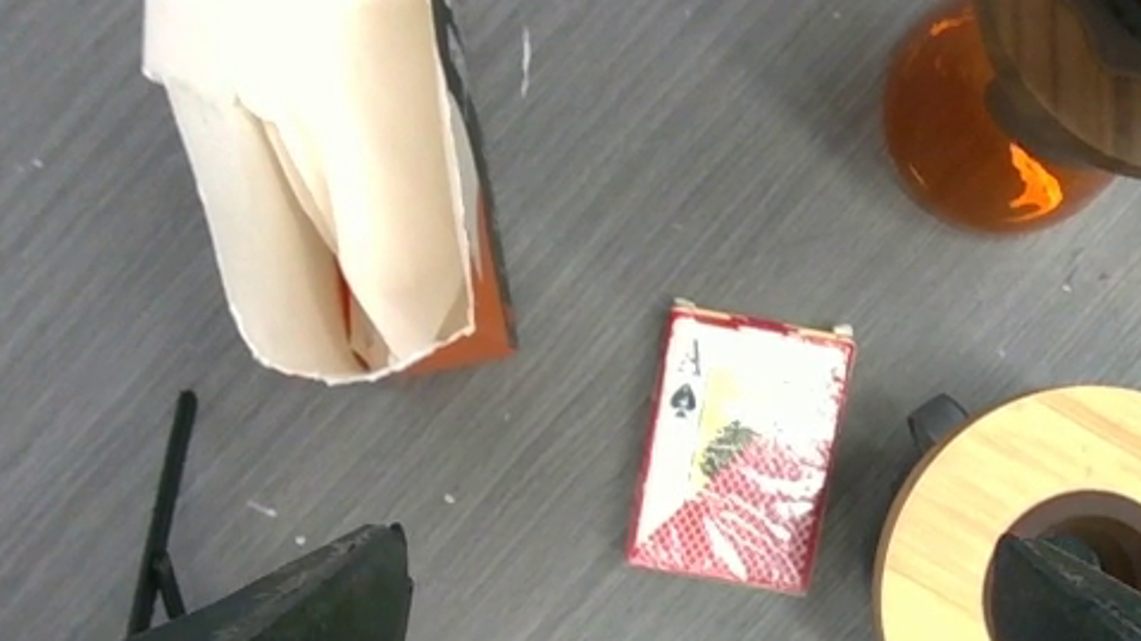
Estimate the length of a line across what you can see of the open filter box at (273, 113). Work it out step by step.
True size ≈ 6.1 cm
Opposite edges: (180, 133), (446, 78)
Size in pixels = sqrt((446 - 180)^2 + (133 - 78)^2) = 272 px
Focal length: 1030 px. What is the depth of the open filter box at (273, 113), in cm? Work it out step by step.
Distance from the camera = focal length * true size / size in pixels = 1030 * 6.1 / 272 = 23.1 cm
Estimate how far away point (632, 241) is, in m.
0.38
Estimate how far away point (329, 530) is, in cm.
37.4
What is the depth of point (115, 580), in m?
0.37
